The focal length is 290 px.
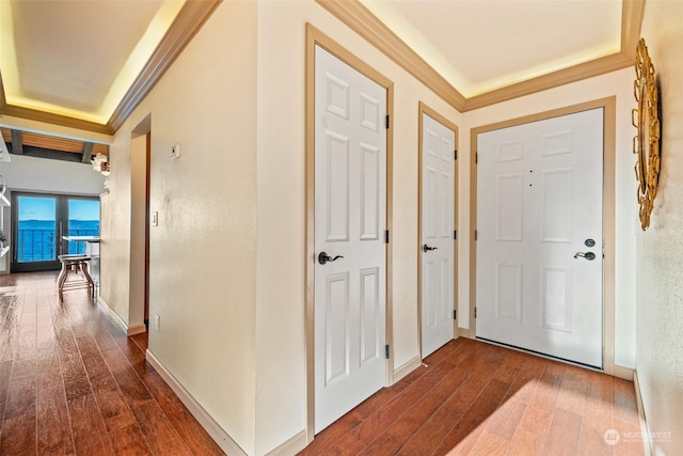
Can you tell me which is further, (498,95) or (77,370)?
(498,95)

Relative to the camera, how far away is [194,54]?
186 centimetres

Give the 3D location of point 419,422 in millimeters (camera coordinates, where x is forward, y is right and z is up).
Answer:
(1705, 454, -1124)

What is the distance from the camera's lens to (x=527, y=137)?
2691mm

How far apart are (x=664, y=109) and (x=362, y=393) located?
2048 mm

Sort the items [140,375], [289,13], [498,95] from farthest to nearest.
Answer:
[498,95], [140,375], [289,13]

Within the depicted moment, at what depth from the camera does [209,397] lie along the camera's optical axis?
1.65 meters

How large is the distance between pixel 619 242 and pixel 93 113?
5429 mm

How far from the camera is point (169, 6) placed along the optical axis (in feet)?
6.07

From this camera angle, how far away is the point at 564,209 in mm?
2490

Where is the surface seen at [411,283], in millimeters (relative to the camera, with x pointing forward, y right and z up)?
(2346, 557, -442)

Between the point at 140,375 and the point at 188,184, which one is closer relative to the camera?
the point at 188,184

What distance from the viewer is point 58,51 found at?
2.30 m

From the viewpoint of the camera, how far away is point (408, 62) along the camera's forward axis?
7.39ft

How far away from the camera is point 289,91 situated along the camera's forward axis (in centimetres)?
146

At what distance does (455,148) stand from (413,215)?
3.65 ft

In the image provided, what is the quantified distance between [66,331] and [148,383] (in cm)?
185

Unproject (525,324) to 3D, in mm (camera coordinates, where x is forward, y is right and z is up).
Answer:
(2676, 1672, -873)

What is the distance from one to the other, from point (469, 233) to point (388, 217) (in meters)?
1.36

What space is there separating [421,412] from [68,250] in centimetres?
989

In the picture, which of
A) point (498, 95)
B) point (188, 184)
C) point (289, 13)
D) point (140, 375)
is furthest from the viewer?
point (498, 95)

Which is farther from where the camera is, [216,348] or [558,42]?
[558,42]

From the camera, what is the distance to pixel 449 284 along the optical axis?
2.92m
